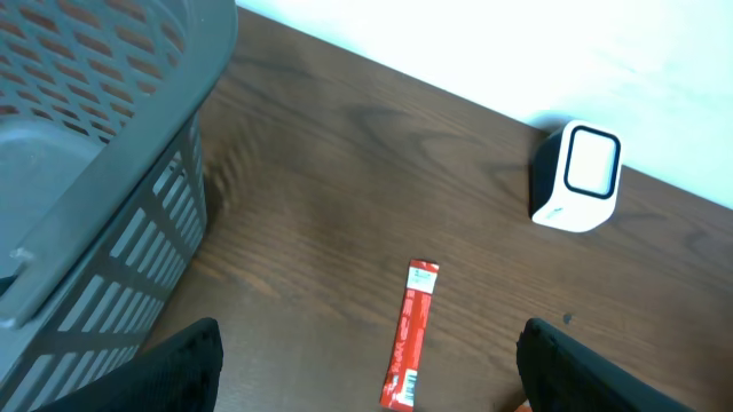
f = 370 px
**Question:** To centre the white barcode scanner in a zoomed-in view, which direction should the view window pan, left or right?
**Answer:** Right

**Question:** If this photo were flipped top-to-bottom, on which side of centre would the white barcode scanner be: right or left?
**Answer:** Right

